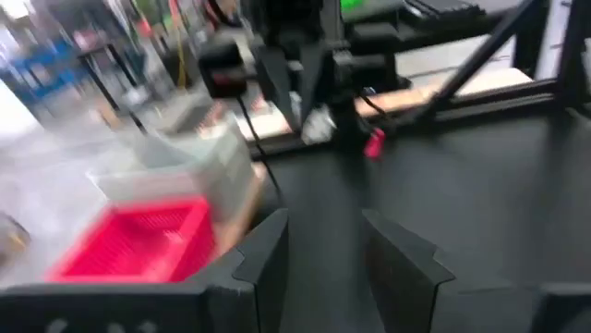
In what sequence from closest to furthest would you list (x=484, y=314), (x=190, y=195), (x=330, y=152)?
(x=484, y=314), (x=190, y=195), (x=330, y=152)

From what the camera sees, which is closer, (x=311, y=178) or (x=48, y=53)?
(x=311, y=178)

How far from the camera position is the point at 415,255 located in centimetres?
7.0

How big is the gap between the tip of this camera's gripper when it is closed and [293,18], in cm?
20.6

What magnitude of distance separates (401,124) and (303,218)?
0.237m

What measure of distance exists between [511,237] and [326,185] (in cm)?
24.1

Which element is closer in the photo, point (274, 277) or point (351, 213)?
point (274, 277)

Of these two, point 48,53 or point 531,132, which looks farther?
point 48,53

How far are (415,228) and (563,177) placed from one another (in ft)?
0.613

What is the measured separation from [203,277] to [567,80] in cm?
60.4

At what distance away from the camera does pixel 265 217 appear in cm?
44.8

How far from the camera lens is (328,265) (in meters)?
0.355

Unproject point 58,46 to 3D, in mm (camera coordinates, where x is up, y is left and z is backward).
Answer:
(1475, 2887, -3572)

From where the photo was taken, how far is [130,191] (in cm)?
37.5

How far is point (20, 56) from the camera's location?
350.4cm

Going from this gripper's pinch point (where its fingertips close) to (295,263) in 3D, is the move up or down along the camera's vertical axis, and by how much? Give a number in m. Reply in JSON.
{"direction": "down", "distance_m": 0.096}

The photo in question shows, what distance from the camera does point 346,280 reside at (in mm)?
335

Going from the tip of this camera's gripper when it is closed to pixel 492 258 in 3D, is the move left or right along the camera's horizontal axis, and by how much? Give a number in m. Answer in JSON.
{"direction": "right", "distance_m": 0.188}

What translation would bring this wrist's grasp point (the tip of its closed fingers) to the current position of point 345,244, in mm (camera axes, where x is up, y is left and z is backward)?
(-74, -49, -262)

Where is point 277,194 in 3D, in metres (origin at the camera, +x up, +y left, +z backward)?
(-0.040, 0.033, -0.479)

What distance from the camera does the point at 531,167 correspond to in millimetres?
375

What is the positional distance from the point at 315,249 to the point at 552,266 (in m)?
0.240

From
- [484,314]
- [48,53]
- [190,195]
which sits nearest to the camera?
[484,314]

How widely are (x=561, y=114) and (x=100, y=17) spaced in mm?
4418

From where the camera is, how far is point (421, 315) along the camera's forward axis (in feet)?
0.208

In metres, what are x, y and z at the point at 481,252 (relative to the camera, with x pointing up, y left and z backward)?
(-0.086, -0.191, -0.310)

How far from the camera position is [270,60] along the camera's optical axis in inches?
9.57
